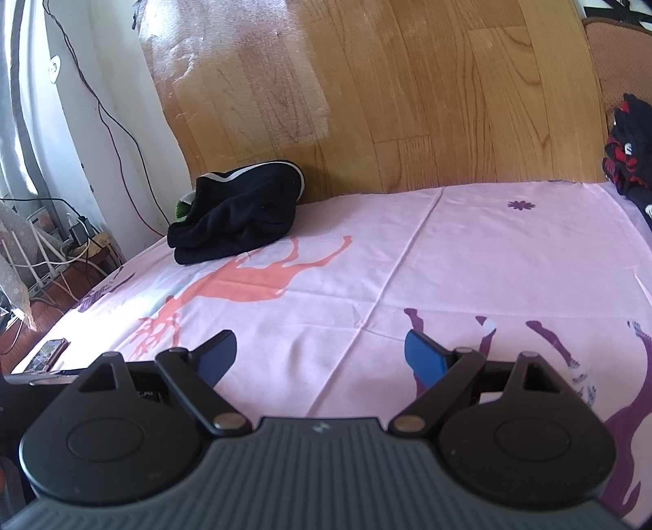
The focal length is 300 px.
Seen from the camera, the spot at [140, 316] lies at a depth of 0.341 metres.
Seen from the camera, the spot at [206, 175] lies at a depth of 0.572 metres.
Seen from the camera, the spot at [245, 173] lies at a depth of 0.554 metres.
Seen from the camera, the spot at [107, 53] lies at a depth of 0.537 metres.
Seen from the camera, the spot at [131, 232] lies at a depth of 0.710 metres.
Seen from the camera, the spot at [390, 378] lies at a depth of 0.179 metres.
